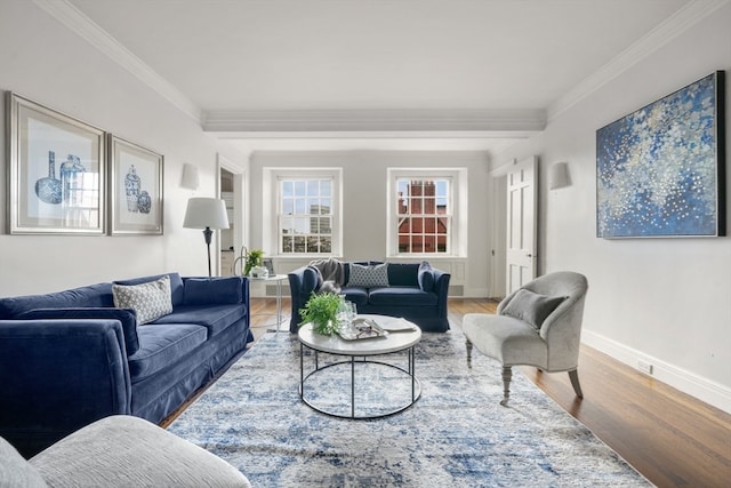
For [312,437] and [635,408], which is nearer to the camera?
[312,437]

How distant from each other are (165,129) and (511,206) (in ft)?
14.9

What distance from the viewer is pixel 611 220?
3.04 metres

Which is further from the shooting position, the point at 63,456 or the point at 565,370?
the point at 565,370

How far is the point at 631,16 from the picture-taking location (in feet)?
7.96

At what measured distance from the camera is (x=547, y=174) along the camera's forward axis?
409cm

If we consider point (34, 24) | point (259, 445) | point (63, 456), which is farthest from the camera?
point (34, 24)

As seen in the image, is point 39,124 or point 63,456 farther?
point 39,124

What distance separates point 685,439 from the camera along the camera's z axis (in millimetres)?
1857

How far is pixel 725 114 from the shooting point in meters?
2.14

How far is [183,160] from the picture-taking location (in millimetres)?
3879

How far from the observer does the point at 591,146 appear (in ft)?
11.1

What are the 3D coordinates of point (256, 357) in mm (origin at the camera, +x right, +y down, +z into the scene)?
(-962, 997, 3010)

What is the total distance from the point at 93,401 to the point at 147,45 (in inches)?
106

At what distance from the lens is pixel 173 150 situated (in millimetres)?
3666

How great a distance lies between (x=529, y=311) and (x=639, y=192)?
1.37 meters

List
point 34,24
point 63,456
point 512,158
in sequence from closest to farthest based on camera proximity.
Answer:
point 63,456 → point 34,24 → point 512,158

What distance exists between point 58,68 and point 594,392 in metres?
4.29

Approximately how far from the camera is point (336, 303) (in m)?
2.25

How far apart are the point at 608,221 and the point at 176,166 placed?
4368 millimetres

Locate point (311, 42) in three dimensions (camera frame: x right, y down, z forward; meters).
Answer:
(-0.44, -1.61, 2.74)

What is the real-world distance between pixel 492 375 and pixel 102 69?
387 centimetres

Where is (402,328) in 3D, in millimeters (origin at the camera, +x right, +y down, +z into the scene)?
(259, 589, 2381)
